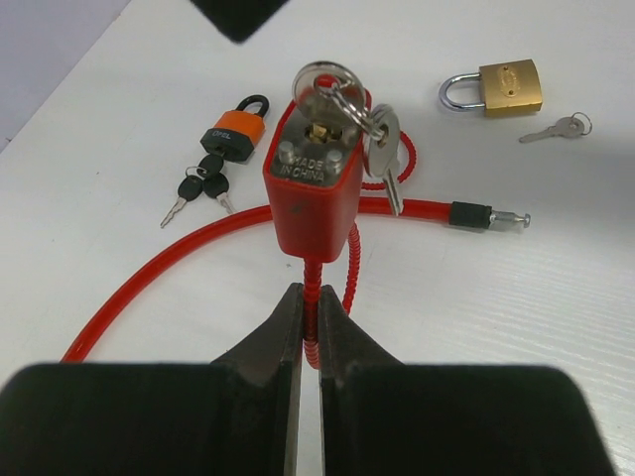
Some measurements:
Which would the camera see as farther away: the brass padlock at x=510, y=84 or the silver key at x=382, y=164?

The brass padlock

